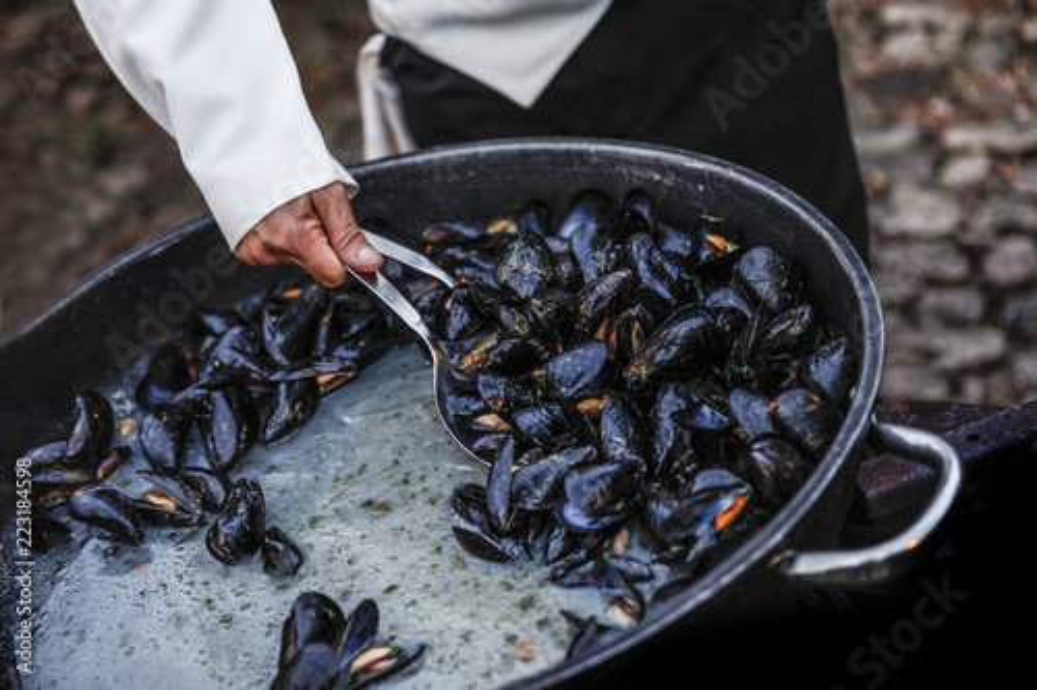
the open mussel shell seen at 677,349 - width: 3.7 cm
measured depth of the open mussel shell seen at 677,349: 87.4 cm
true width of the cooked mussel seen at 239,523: 3.0 cm
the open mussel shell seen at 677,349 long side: 6.5 cm
